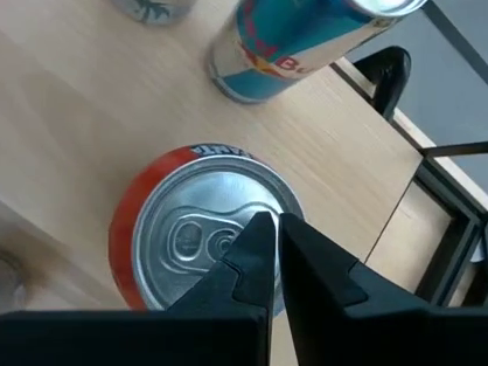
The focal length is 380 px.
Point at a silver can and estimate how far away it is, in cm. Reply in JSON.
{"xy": [201, 190], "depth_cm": 12.3}
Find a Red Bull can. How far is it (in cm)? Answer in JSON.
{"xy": [318, 6], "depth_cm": 12.7}
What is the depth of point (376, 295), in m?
0.061
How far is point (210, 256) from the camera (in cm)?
12.1
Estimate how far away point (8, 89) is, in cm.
20.2
